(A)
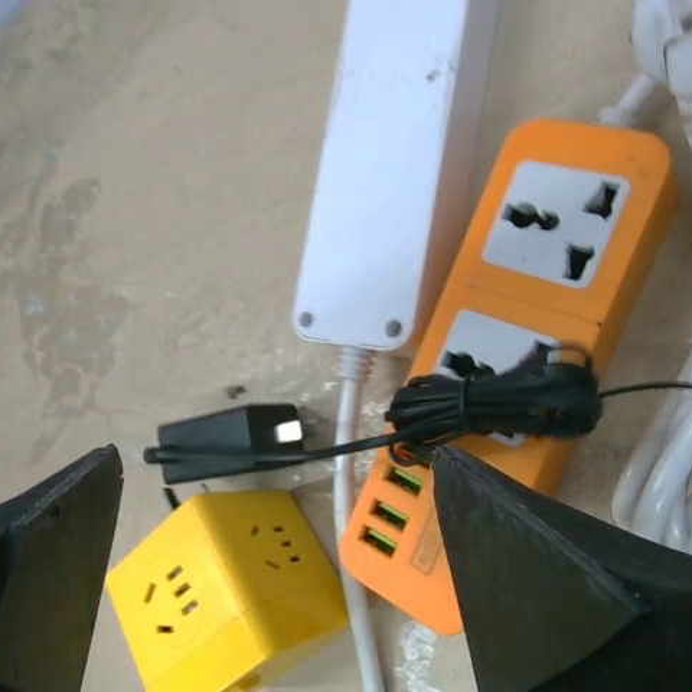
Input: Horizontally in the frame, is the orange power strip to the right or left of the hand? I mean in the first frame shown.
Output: right
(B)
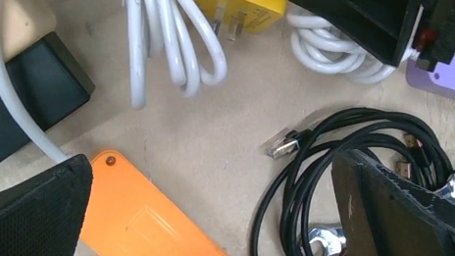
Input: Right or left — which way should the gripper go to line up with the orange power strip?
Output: left
